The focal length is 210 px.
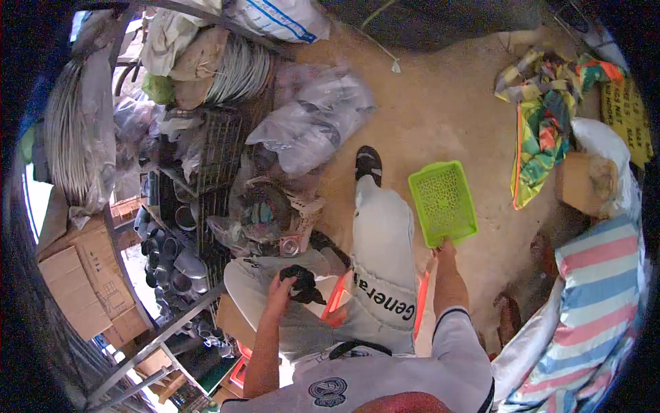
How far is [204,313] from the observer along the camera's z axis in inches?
41.19

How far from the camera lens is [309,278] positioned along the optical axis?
0.561 metres

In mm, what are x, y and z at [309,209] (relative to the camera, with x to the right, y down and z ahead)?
(-107, -4, 855)

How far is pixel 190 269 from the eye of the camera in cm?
90.7

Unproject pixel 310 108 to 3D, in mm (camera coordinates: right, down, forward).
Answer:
(-84, -338, 649)

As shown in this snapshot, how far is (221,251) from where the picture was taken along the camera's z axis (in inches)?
34.40

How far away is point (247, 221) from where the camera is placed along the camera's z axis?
82.1 cm

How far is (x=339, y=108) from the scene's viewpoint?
2.205 feet

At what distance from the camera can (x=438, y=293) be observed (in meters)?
0.457

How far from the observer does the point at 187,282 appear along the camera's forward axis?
3.076 ft

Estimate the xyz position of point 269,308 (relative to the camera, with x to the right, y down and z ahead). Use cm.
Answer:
(-16.2, 23.9, 45.7)

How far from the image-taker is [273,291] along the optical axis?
0.494 m
